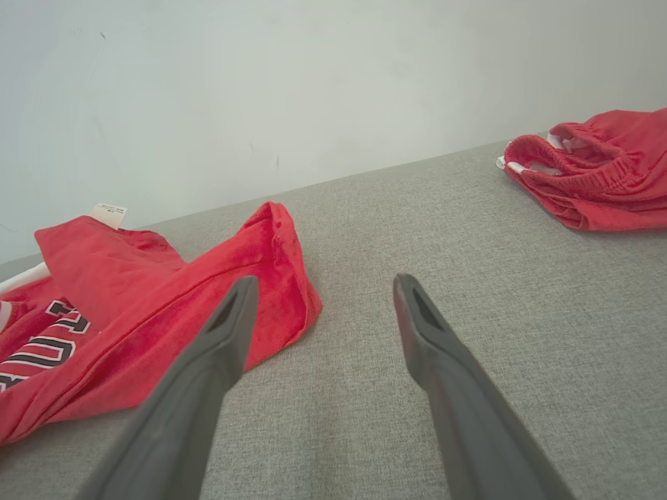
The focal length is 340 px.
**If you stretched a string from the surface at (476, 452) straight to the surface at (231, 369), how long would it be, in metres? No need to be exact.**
I get 0.06 metres.

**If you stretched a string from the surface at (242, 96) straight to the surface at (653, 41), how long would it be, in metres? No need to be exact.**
I get 0.62 metres.

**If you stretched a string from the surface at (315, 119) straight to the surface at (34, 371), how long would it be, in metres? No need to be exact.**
I get 0.48 metres.

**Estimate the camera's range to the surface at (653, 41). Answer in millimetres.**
Looks like 486 millimetres.

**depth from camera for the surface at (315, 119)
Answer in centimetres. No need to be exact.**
Its depth is about 57 centimetres.

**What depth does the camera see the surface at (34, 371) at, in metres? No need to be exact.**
Roughly 0.23 metres from the viewpoint.

